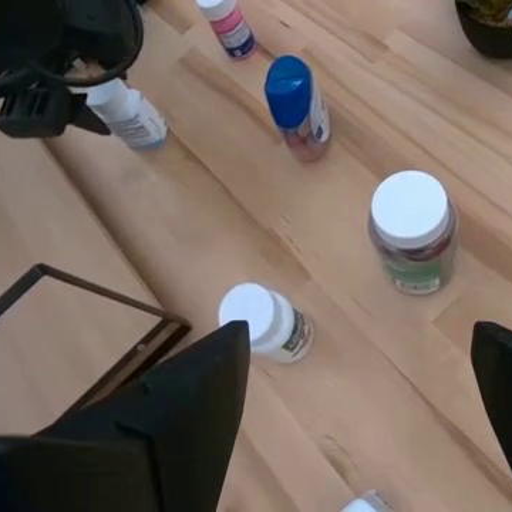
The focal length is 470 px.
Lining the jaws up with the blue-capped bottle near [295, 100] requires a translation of 3 cm left and 5 cm up.
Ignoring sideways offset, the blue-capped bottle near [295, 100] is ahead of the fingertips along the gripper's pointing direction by 32 cm.
